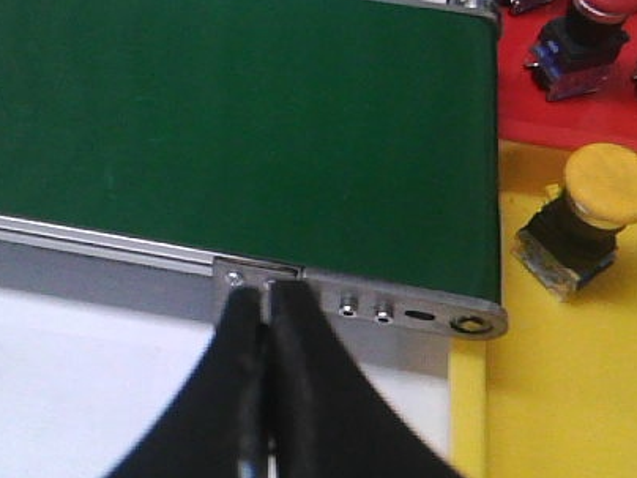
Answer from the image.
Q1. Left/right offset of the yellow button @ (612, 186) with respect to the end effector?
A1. Estimate: 13.9 cm right.

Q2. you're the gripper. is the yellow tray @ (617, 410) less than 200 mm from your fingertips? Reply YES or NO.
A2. NO

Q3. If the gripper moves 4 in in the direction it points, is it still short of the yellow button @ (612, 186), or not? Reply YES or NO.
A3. YES

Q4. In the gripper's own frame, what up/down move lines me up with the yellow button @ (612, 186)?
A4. Move the gripper 5.9 cm down.

